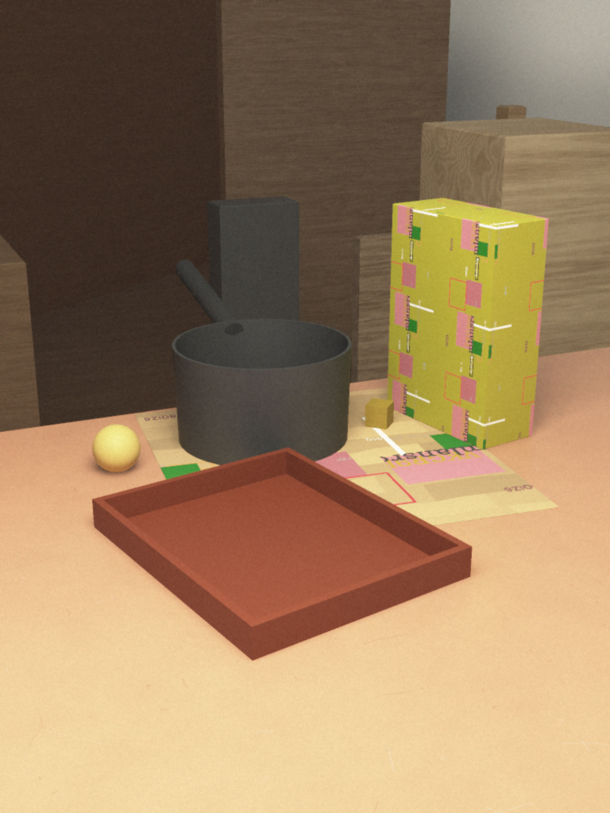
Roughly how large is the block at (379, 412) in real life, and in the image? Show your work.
Real size ≈ 2.9 cm
Opposite edges: (377, 428), (381, 400)
Apparent size = √((381 - 377)² + (428 - 400)²) = 28 px
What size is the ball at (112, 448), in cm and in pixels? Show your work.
Real size ≈ 4.2 cm
Opposite edges: (92, 448), (140, 448)
Apparent size = 140 - 92 = 48 px
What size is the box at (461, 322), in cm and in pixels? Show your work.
Real size ≈ 22.5 cm
Opposite edges: (453, 436), (471, 203)
Apparent size = √((471 - 453)² + (436 - 203)²) = 234 px
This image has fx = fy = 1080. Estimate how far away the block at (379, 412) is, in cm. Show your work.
Depth = focal length · real size / apparent size = 1080 · 2.9 / 28 = 111.9 cm
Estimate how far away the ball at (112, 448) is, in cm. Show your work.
Depth = focal length · real size / apparent size = 1080 · 4.2 / 48 = 94.5 cm
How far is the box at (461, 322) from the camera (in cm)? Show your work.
Depth = focal length · real size / apparent size = 1080 · 22.5 / 234 = 103.8 cm
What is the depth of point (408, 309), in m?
1.071
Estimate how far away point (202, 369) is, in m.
0.961
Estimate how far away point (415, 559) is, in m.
0.808
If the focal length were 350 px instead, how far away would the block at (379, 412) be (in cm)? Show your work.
Depth = focal length · real size / apparent size = 350 · 2.9 / 28 = 36.2 cm
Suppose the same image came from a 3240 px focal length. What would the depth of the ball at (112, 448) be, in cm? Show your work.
Depth = focal length · real size / apparent size = 3240 · 4.2 / 48 = 283.5 cm
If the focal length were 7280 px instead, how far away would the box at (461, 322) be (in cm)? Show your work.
Depth = focal length · real size / apparent size = 7280 · 22.5 / 234 = 700.0 cm
